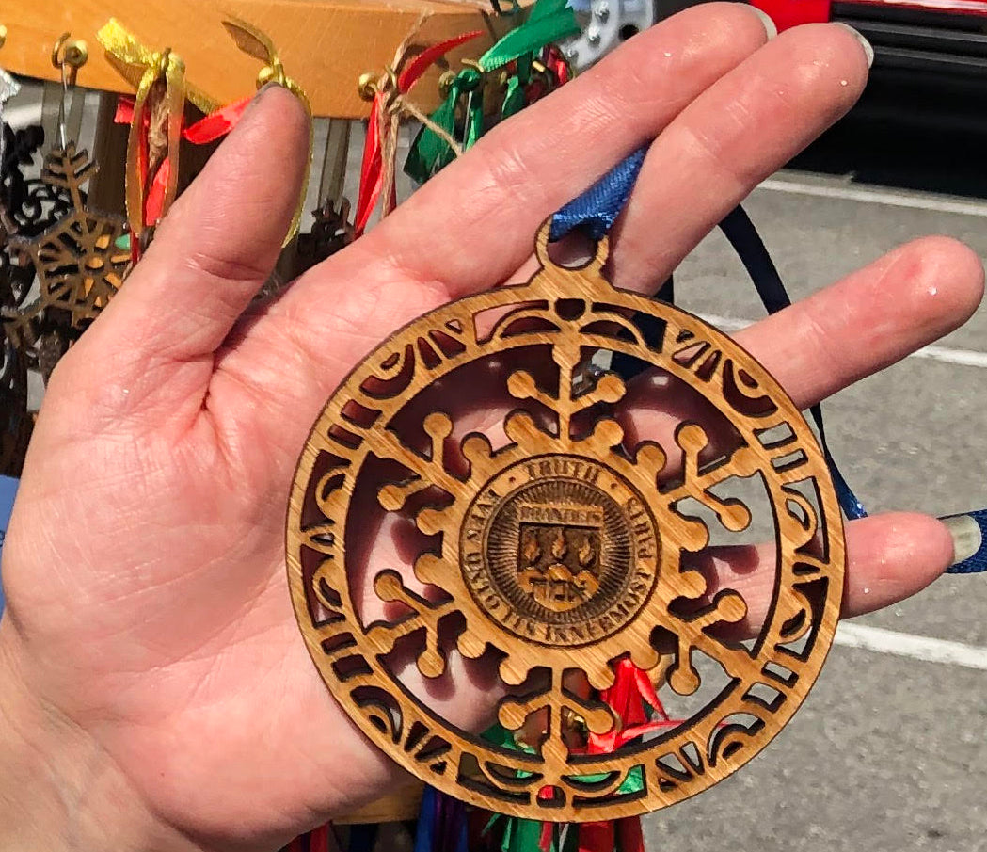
> Tell me the distance from the viewpoint to the ornament outer ring at [750, 668]. No need to be exact.
~281 millimetres
> If you measured straight from the ornament outer ring at [750, 668] to the round laser-cut ornament at [564, 548] with a ruler, what would you get? No need to be exact.
~35 millimetres
> From this vantage point, how far off is the round laser-cut ornament at [564, 548]? No need to be exact.
~277 millimetres
